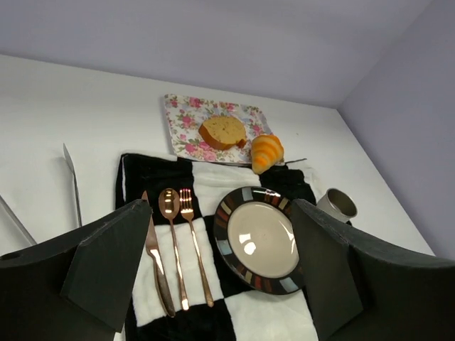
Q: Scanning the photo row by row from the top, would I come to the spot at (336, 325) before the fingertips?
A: no
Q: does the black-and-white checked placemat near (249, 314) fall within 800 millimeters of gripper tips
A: yes
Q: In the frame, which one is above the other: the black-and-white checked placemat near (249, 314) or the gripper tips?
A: the gripper tips
